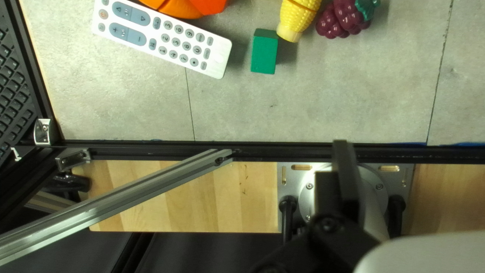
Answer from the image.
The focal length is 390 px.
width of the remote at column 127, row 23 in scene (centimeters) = 4.7
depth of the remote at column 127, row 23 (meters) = 0.417
